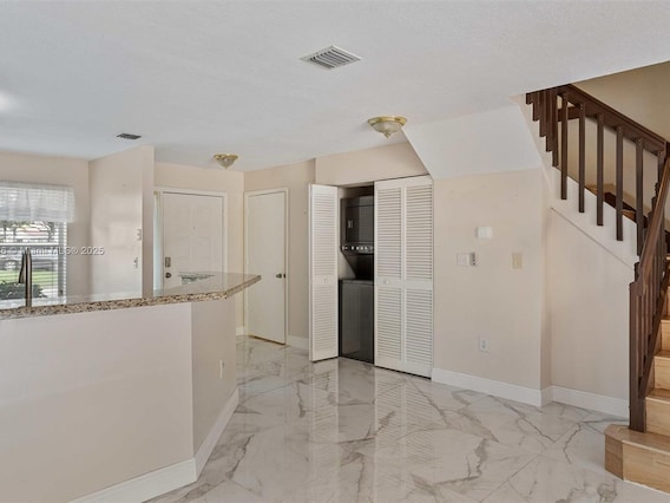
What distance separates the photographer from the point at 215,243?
6.17 m

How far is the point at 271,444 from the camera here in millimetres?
2965

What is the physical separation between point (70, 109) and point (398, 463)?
133 inches

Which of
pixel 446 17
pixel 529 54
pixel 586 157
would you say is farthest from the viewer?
pixel 586 157

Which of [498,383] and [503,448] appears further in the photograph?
[498,383]

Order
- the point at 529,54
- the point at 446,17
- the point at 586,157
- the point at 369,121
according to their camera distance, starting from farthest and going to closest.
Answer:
the point at 586,157 → the point at 369,121 → the point at 529,54 → the point at 446,17

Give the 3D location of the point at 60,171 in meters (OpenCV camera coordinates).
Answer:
(-3.17, -0.92, 5.27)

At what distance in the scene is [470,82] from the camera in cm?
285

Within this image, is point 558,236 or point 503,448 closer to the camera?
point 503,448

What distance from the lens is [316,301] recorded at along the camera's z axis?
5111mm

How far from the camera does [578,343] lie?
3706 mm

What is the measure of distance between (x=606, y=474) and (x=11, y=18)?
378 centimetres

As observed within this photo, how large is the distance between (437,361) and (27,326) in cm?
341

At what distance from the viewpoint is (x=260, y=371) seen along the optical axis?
15.4 feet

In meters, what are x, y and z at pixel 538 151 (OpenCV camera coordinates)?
(1.59, -0.78, 3.59)

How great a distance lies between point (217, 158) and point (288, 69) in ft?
8.66

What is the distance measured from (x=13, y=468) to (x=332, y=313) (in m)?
3.56

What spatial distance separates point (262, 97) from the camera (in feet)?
10.4

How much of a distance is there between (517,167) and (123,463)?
346cm

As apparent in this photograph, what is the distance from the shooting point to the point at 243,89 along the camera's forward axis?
9.85 feet

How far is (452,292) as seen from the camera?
4.28m

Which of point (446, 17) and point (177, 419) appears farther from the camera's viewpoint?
point (177, 419)

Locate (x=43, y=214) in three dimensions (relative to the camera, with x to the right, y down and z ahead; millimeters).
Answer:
(-3272, -416, 5103)
